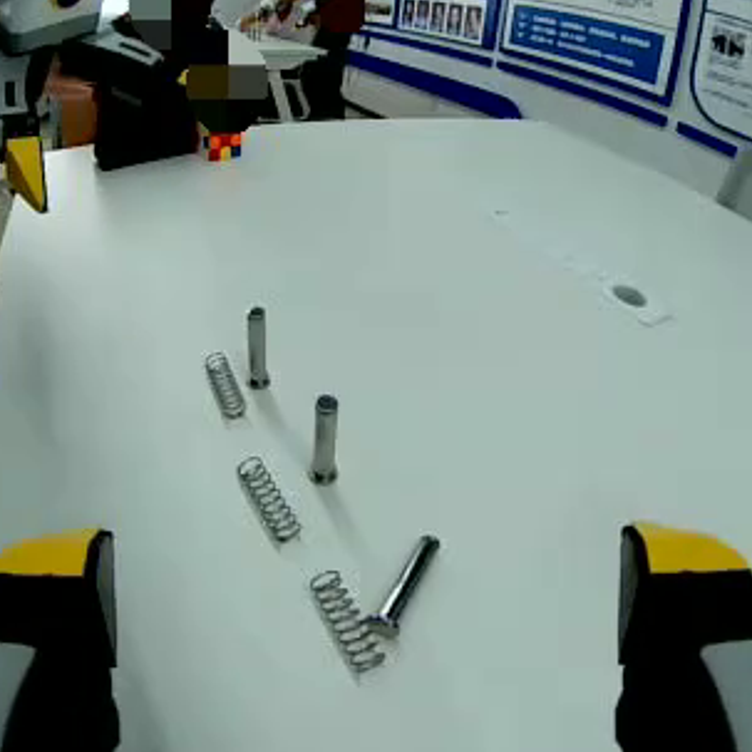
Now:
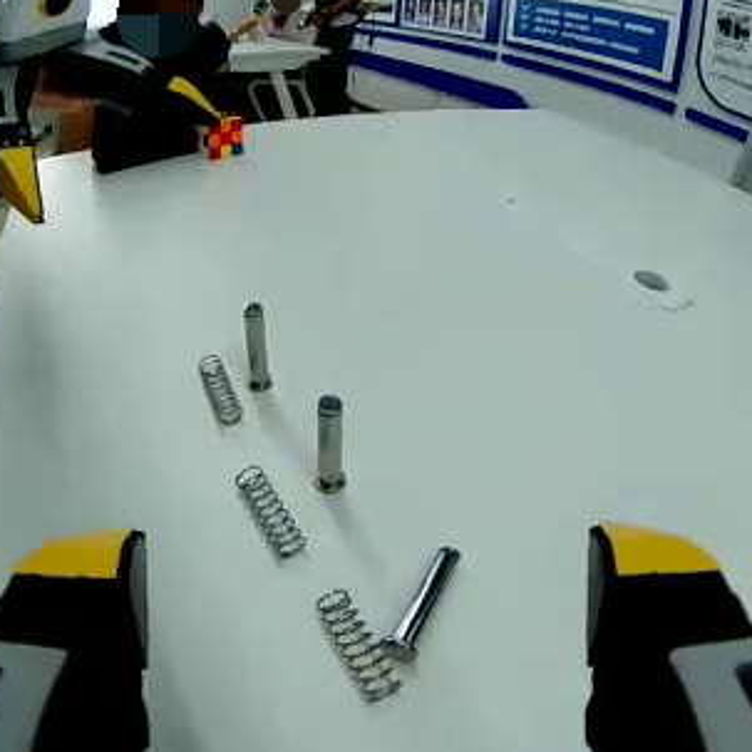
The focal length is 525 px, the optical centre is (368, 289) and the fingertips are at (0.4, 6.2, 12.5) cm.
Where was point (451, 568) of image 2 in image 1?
[431, 554]
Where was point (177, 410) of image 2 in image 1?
[180, 405]
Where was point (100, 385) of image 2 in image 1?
[107, 379]
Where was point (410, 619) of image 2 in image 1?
[394, 599]
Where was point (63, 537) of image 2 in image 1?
[34, 535]
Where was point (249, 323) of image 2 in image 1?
[251, 325]
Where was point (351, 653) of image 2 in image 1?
[340, 628]
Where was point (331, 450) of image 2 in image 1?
[326, 445]
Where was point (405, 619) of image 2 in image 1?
[389, 598]
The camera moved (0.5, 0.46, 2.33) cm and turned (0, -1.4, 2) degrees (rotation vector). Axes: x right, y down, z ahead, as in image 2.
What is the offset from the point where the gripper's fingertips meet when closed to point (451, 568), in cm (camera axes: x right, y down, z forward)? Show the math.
In image 1: (431, 554)
Lens distortion: too large to triangulate
Depth by eye ≈ 21.3 cm
Right of the camera ≈ 3.7 cm
Down from the camera ≈ 12.7 cm
Offset = (right, down, depth) − fingertips = (3.7, 12.7, 21.3) − (0.4, 6.2, 12.5) = (3.3, 6.5, 8.8) cm
Would closing now pinch that exact spot? no
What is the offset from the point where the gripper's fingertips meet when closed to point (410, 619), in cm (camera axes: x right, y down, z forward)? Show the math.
In image 1: (394, 599)
Lens distortion: too large to triangulate
Depth by eye ≈ 18.7 cm
Right of the camera ≈ 1.7 cm
Down from the camera ≈ 13.7 cm
Offset = (right, down, depth) − fingertips = (1.7, 13.7, 18.7) − (0.4, 6.2, 12.5) = (1.3, 7.5, 6.2) cm
Would closing now pinch that exact spot? no
